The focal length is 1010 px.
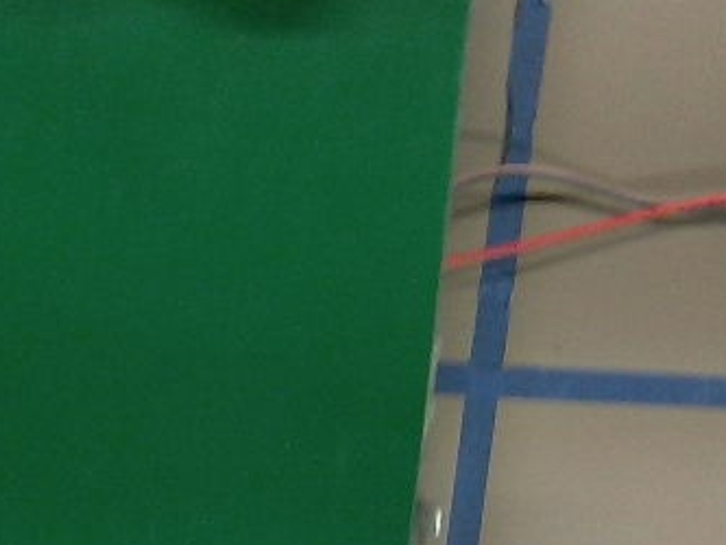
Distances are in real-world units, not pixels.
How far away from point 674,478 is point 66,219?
0.205 meters

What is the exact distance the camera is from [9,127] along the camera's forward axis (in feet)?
0.652

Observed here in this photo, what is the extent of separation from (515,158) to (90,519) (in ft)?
0.517

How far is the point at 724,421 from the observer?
0.318 m

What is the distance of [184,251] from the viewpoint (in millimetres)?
208

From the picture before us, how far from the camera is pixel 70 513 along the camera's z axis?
0.207 m

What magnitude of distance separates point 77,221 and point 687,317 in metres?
0.189

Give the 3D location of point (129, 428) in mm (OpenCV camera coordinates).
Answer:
(-49, 33, 209)

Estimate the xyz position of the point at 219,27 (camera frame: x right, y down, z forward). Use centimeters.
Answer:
(-2.9, -4.9, 20.6)

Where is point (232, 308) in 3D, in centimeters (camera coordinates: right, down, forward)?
(-2.7, 0.7, 21.1)

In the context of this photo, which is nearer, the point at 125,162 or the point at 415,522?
the point at 125,162

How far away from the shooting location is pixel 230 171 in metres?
0.209

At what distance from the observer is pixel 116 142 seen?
8.02 inches

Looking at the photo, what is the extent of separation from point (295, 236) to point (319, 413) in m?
0.038

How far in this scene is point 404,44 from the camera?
21.4cm

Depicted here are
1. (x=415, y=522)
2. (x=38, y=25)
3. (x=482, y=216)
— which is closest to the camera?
(x=38, y=25)

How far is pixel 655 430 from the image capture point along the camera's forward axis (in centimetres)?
31.4

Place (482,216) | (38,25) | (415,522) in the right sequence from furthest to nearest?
(482,216), (415,522), (38,25)

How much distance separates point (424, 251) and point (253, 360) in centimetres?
4.3

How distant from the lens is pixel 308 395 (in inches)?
8.50

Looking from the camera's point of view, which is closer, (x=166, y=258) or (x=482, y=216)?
(x=166, y=258)

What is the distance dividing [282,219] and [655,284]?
14.1 cm

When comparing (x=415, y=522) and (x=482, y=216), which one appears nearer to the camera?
(x=415, y=522)
